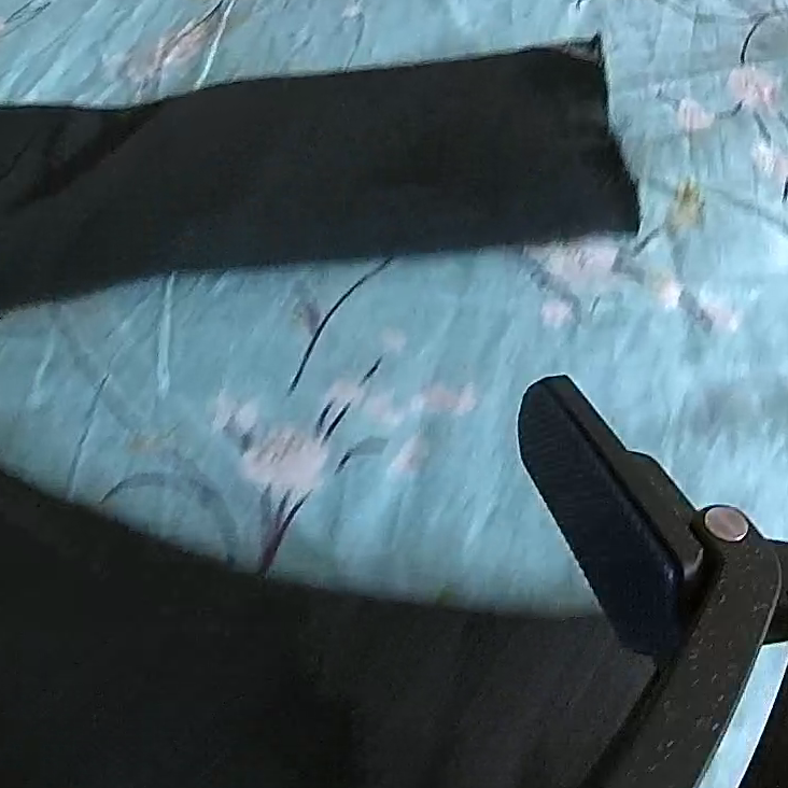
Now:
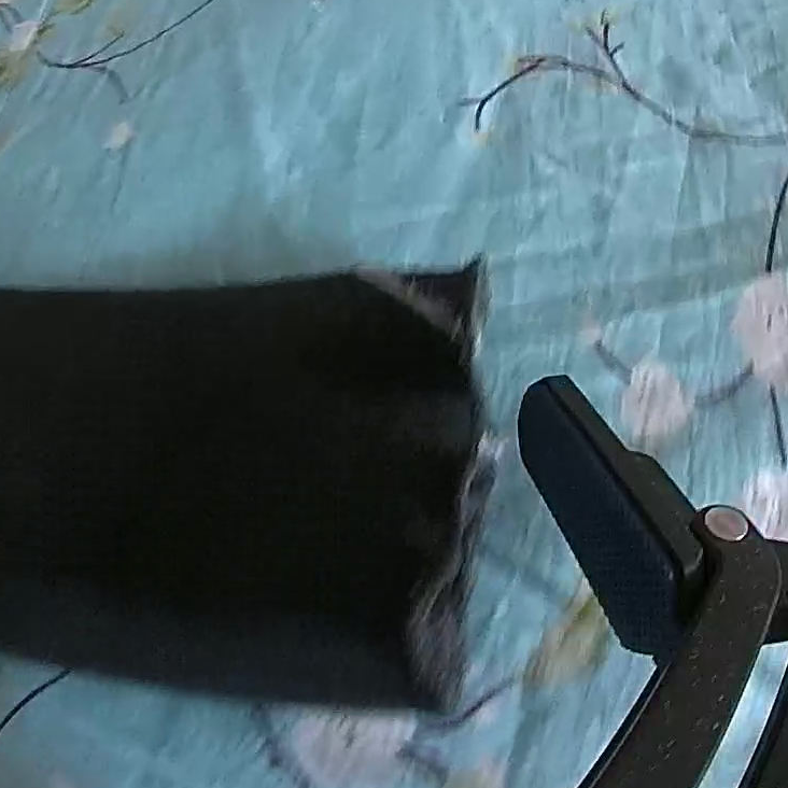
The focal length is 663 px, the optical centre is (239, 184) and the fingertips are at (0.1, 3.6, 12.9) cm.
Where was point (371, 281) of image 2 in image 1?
[544, 49]
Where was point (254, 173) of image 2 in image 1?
[452, 26]
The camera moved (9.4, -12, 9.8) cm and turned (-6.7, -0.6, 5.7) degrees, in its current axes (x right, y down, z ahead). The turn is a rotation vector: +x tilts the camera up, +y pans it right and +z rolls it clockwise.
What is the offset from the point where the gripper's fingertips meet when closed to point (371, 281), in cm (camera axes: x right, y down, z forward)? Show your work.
Match in image 1: (544, 49)
Lens distortion: too large to triangulate
Depth ≈ 14.5 cm
Right of the camera = (x - centre x) * depth / focal length = (371 - 239) * 14.5 / 663 = 2.9 cm
Down from the camera = (y - centre y) * depth / focal length = (281 - 184) * 14.5 / 663 = 2.1 cm
Offset = (right, down, depth) - fingertips = (2.9, 2.1, 14.5) - (0.1, 3.6, 12.9) = (2.8, -1.5, 1.6) cm
Is that point where the fingertips would close? no
